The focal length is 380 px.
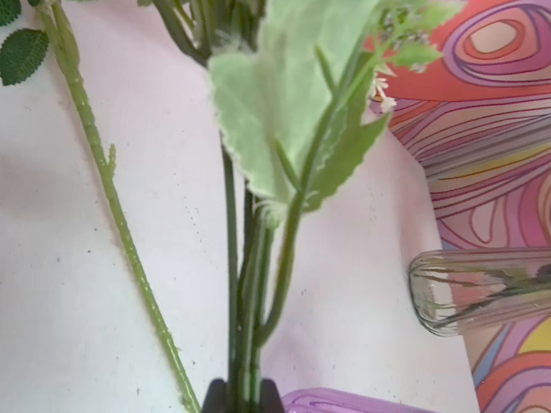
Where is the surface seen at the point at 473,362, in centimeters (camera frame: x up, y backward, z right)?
(-25.4, -70.6, 34.3)

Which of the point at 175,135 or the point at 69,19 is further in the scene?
the point at 175,135

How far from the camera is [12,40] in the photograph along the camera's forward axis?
161mm

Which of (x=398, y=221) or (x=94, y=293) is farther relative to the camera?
(x=398, y=221)

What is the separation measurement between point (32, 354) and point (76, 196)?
67 mm

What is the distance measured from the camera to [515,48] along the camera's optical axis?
575 mm

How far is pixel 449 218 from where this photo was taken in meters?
0.798

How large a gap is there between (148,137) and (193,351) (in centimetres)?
11.8

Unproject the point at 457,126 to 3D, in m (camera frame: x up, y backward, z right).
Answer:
(0.140, -0.724, 0.332)

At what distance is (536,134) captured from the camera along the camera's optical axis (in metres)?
0.729

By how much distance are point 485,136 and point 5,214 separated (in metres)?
0.810

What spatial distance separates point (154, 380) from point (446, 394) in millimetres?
467

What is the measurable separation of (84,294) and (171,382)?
2.47 inches

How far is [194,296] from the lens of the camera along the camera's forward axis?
21.6 cm

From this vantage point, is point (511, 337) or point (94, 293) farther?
point (511, 337)

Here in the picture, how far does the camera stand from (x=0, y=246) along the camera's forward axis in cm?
14.0

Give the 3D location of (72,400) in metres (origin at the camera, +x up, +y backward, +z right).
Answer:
(-0.074, -0.149, -0.084)

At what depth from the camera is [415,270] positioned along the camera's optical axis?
1.714 feet

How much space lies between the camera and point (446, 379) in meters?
0.542

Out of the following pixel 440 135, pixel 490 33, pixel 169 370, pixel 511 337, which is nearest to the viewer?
pixel 169 370

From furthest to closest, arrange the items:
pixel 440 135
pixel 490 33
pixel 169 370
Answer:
1. pixel 440 135
2. pixel 490 33
3. pixel 169 370

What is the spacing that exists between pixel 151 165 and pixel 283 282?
0.485 feet

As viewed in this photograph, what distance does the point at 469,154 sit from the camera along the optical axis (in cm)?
79.1
